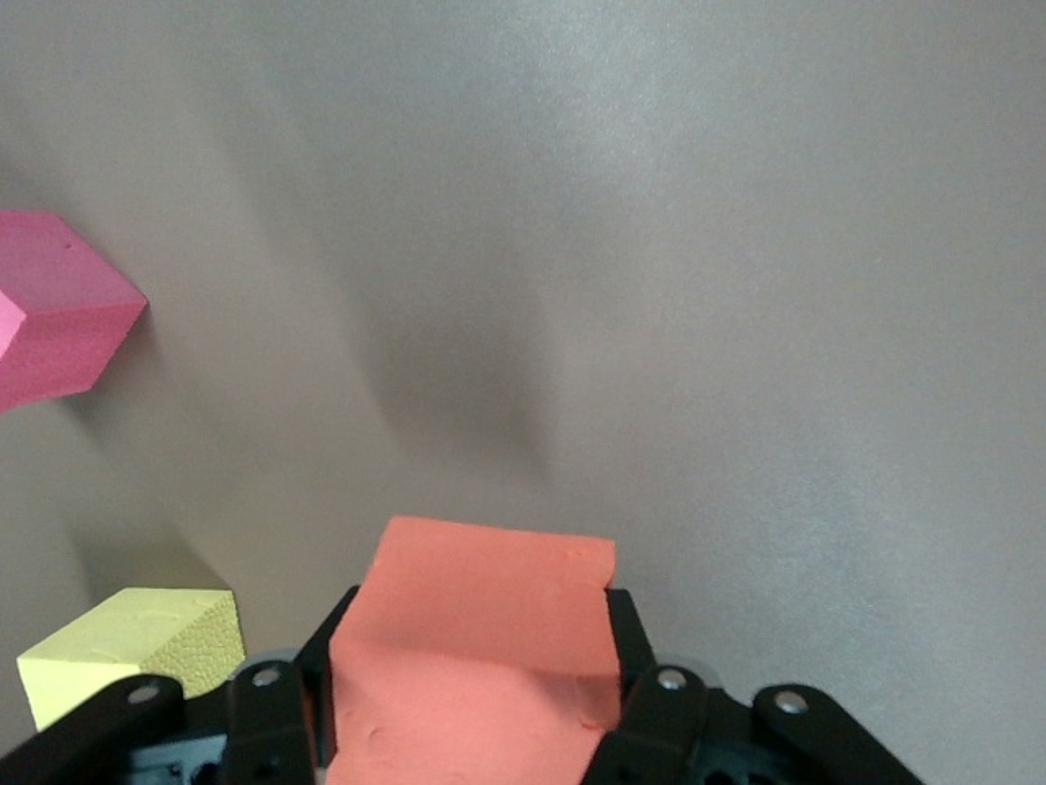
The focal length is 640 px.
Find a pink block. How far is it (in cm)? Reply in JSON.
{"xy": [71, 309], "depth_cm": 25.3}
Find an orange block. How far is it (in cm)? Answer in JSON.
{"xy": [474, 654], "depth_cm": 11.7}
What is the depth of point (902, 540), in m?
0.251
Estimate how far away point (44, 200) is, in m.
0.287
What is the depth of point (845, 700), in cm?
27.1
